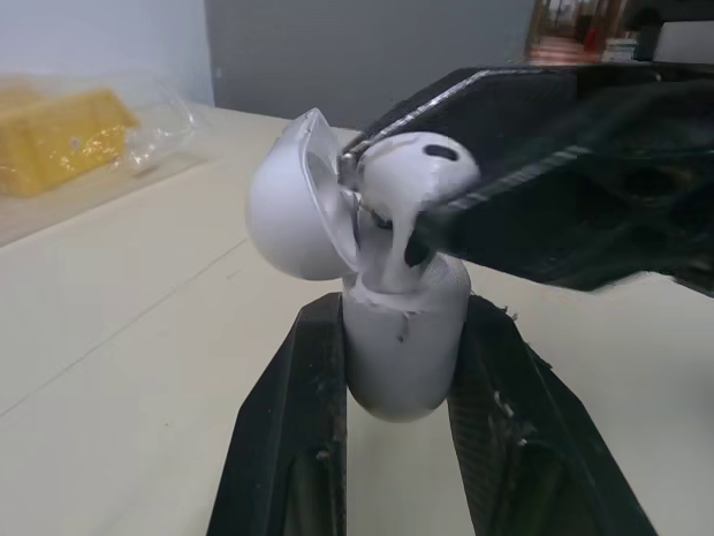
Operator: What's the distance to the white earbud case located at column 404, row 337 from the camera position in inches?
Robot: about 2.7 inches
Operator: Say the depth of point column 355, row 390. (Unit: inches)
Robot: about 3.1 inches
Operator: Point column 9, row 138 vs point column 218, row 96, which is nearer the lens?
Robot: point column 9, row 138
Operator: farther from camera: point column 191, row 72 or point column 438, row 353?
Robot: point column 191, row 72
